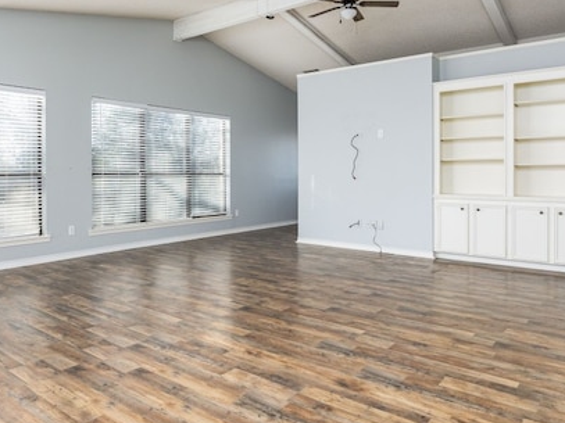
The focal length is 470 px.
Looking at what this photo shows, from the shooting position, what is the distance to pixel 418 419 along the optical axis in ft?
7.35

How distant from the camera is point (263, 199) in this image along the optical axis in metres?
9.24

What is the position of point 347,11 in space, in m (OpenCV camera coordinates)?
(0.75, -2.31, 5.30)

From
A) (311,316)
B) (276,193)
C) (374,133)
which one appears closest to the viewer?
(311,316)

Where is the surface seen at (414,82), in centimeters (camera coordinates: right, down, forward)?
(171, -169, 610)

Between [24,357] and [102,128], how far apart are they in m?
4.20

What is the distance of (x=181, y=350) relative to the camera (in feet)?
9.85

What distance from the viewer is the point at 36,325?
3435mm

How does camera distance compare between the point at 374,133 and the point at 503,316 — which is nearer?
the point at 503,316

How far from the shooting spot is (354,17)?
550 cm

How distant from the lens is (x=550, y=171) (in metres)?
5.63

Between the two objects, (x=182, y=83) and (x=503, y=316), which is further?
(x=182, y=83)

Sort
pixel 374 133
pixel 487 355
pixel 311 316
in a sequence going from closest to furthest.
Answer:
1. pixel 487 355
2. pixel 311 316
3. pixel 374 133

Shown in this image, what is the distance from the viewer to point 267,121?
9232mm

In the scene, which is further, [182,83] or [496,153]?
[182,83]

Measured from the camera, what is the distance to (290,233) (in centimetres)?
844

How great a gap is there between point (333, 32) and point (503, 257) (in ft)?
13.3

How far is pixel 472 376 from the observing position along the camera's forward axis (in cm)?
269

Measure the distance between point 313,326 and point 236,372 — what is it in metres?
0.92

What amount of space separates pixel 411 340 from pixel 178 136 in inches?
213

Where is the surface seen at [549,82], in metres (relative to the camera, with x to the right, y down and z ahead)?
(3.07, -1.51, 5.50)

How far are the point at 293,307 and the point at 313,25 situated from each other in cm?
471

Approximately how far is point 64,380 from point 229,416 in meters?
0.98
